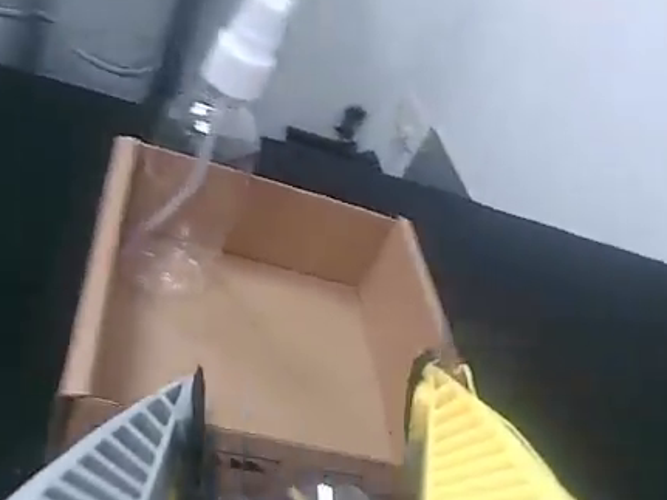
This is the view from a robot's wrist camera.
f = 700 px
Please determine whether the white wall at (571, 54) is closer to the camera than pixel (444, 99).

yep

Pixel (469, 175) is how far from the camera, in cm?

140.8 cm

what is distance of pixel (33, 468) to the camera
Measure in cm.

24.4 cm

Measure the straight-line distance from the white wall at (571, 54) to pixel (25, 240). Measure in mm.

1041 mm

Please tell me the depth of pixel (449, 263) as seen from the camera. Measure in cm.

47.0 cm

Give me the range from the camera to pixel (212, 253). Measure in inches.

13.9 in

